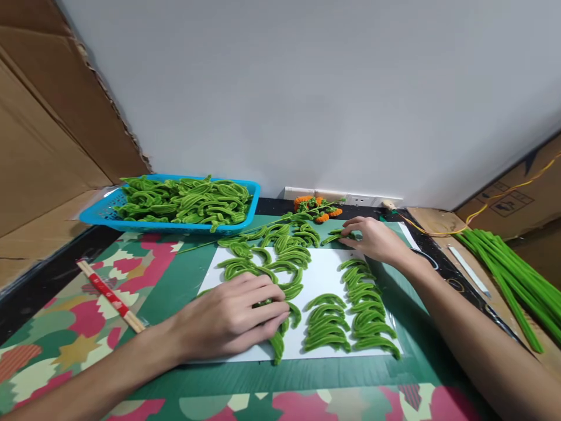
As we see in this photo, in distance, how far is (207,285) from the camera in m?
0.318

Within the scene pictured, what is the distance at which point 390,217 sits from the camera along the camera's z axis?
508 mm

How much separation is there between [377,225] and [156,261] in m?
0.399

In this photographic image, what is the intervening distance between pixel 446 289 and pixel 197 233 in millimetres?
436

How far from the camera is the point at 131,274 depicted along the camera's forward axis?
33.3cm

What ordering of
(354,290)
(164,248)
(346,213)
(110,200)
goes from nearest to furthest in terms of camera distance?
(354,290) < (164,248) < (110,200) < (346,213)

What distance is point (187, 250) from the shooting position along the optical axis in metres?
0.372

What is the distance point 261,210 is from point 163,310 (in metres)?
0.328

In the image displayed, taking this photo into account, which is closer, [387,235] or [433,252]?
[387,235]

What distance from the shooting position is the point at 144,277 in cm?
32.7

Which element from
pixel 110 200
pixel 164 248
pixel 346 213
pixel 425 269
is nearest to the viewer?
pixel 425 269

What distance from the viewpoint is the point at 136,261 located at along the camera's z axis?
0.352 metres

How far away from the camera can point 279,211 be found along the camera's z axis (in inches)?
21.15

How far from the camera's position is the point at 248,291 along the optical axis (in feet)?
0.745

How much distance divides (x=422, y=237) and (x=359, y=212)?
0.577 ft

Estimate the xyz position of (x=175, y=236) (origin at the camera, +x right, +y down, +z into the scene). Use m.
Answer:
(-0.206, 0.070, 0.404)

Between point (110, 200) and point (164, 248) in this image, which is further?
point (110, 200)

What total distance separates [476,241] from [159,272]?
673mm

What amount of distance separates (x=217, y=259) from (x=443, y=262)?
47.6cm

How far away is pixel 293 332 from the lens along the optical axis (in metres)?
0.264

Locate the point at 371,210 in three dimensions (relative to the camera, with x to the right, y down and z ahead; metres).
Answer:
(0.272, 0.001, 0.527)

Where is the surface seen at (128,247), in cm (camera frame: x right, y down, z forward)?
(-27.2, 8.9, 37.7)
